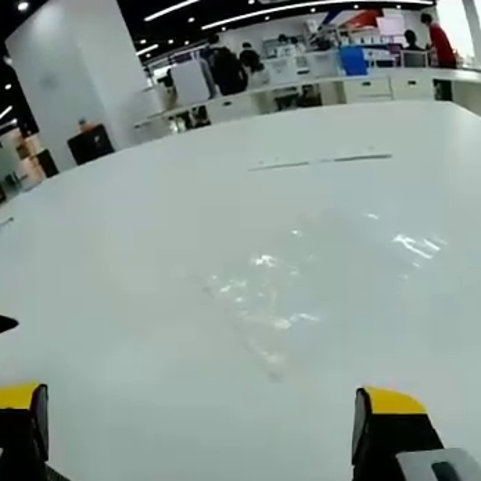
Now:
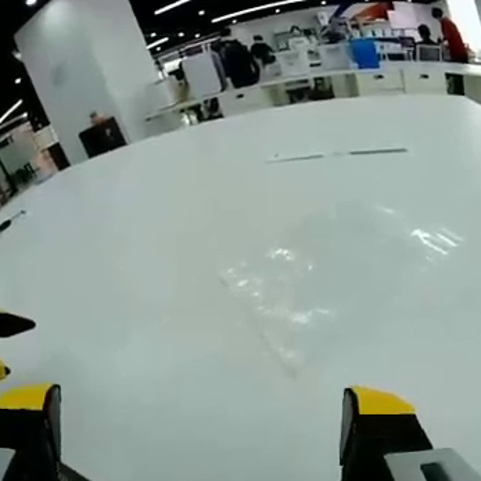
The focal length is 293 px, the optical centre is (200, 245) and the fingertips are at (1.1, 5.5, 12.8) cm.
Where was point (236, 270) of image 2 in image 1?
[219, 277]
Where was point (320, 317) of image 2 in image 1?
[303, 322]
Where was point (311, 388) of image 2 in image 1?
[297, 392]
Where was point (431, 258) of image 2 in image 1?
[418, 263]
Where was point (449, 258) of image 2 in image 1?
[436, 263]
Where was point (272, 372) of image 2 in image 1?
[257, 376]
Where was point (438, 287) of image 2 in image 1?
[424, 291]
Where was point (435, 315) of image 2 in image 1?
[421, 318]
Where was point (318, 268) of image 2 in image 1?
[302, 274]
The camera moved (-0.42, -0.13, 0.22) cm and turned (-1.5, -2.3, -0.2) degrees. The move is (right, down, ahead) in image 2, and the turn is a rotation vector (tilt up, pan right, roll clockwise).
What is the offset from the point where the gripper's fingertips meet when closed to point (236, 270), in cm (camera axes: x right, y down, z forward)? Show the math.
Match in image 1: (219, 277)
Lens distortion: small
Corrected for the turn = (219, 277) rotated by (1.5, 2.3, 0.2) degrees = (231, 269)
Shift in x = 231 - 236 = -5 px, too small to triangulate
Estimated depth ≈ 32.4 cm
Right of the camera = (x - centre x) · depth / focal length = (236 - 200) · 32.4 / 293 = 4.0 cm
Down from the camera = (y - centre y) · depth / focal length = (270 - 245) · 32.4 / 293 = 2.8 cm
From the fingertips = (right, down, depth) - fingertips = (4.0, 2.8, 32.4) - (1.1, 5.5, 12.8) = (2.9, -2.7, 19.6) cm
Is that point where the fingertips would close? no
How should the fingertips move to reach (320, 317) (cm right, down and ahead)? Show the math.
Match in image 1: (303, 322)
Lens distortion: too large to triangulate
Estimated depth ≈ 23.2 cm
Right of the camera ≈ 10.3 cm
Down from the camera ≈ 6.3 cm
From the fingertips = (right, down, depth) - fingertips = (10.3, 6.3, 23.2) - (1.1, 5.5, 12.8) = (9.2, 0.8, 10.4) cm
Is that point where the fingertips would close? no
